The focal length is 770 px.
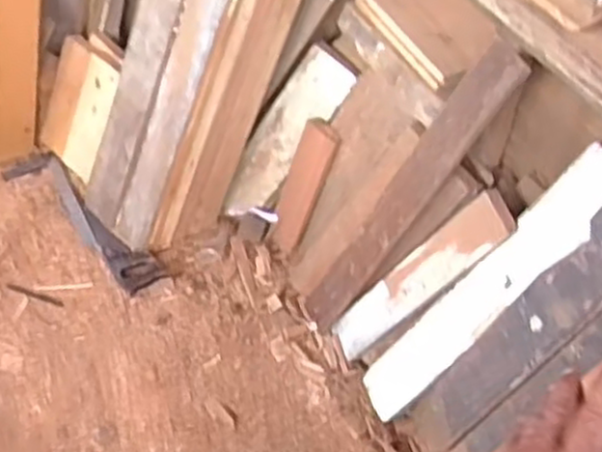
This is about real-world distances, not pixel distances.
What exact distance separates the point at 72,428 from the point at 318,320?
519mm

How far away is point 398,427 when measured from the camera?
1.559 meters

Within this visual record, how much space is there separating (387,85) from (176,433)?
76.3cm

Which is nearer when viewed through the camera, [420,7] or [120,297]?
[420,7]

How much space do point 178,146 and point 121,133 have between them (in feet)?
0.537

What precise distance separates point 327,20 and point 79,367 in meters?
0.831

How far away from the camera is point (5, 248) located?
1.670 meters

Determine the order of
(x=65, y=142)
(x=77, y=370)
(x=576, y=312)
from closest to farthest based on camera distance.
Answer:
(x=576, y=312)
(x=77, y=370)
(x=65, y=142)

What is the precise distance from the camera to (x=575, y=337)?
44.05 inches

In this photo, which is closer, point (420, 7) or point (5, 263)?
point (420, 7)

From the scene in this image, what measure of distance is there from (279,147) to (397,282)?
0.415m

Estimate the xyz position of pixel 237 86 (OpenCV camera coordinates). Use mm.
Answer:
(-123, -272, 1512)

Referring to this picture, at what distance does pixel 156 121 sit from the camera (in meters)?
1.535

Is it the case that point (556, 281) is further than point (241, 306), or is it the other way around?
point (241, 306)

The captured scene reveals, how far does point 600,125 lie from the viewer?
119.6 cm

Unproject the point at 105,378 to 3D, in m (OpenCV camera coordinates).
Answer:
(-0.380, 0.296, 1.517)

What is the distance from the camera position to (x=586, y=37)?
1.014 m

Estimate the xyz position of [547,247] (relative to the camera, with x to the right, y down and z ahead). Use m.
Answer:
(0.400, 0.035, 1.240)

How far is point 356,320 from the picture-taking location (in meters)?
1.552

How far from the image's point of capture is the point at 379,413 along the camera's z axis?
1.574 meters

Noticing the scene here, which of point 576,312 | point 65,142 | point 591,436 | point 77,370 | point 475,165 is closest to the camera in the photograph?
point 591,436

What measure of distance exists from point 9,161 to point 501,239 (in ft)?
3.803

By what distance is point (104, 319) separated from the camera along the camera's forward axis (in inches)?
62.08
